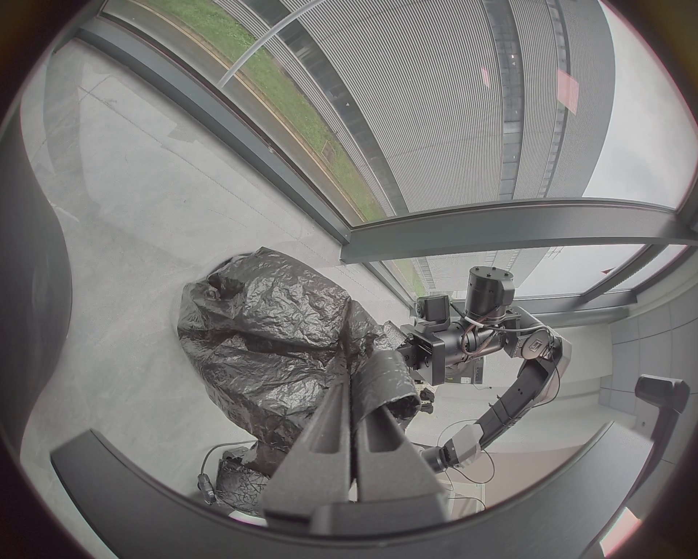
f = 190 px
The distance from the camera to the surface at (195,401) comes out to 31.1 cm.
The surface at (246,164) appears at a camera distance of 43.1 cm.
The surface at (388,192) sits 63.0 cm from the camera.
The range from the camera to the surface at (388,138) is 43.5 cm.
